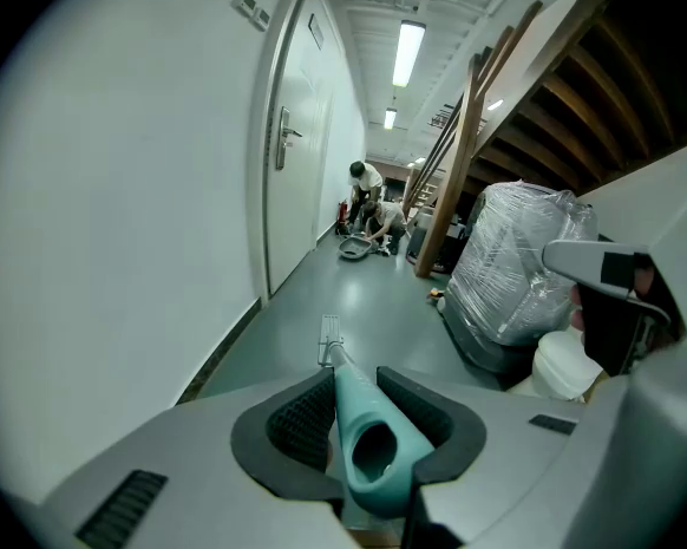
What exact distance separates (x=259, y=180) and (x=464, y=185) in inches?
73.92

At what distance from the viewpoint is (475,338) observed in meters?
0.896

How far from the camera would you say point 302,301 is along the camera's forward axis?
1310 mm

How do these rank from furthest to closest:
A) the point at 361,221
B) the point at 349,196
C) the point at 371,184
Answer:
the point at 349,196
the point at 361,221
the point at 371,184

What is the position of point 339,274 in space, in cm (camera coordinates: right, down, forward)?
(-4.1, -0.1, 174.3)

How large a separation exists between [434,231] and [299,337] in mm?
1544

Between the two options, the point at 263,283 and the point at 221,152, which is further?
the point at 263,283

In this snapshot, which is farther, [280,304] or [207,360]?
[280,304]

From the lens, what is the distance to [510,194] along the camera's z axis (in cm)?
74.5

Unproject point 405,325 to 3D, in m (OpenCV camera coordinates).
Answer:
(0.449, 0.369, 1.215)

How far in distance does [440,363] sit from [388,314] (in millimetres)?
507

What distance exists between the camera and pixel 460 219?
69.65 inches

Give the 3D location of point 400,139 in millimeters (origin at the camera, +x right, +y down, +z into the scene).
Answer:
(1489, -3691, 4085)

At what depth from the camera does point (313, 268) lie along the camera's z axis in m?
1.780

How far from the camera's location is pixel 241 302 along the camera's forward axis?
37.15 inches

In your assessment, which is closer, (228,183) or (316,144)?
(228,183)

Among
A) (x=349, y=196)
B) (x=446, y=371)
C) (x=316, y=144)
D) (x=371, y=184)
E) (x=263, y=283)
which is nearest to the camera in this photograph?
(x=446, y=371)

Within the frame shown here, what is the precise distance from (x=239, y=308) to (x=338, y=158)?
2.265m

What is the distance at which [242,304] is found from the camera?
95.8 centimetres

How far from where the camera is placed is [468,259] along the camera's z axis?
1.076 metres

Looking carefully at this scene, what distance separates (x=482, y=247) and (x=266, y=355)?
4.701 ft

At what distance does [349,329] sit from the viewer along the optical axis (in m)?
1.119

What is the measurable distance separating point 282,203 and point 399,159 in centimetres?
467.1
